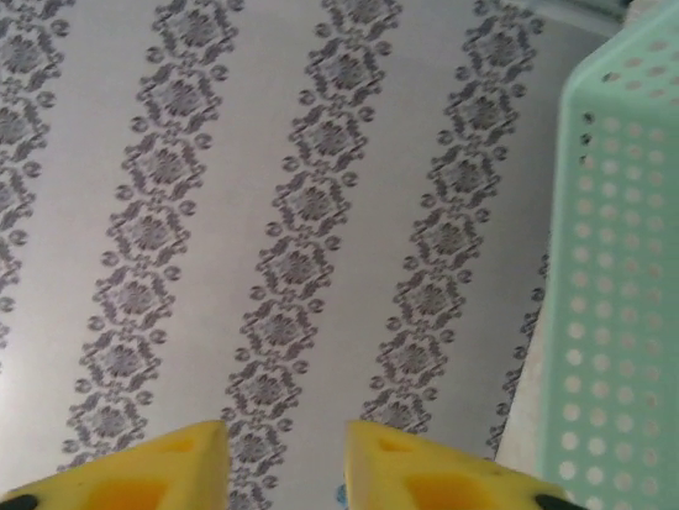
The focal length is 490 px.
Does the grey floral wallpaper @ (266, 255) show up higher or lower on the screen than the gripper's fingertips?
Higher.
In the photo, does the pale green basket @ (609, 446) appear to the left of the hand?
no
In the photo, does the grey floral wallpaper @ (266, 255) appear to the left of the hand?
yes
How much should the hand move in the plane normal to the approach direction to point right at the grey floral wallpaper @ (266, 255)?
0.6 inches left; 4.6 inches down.
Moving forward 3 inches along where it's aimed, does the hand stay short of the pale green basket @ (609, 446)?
yes
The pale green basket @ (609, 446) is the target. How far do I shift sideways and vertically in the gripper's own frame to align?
6.8 inches right; 5.0 inches down.
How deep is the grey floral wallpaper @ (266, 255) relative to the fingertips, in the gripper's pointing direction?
13.0 inches forward.
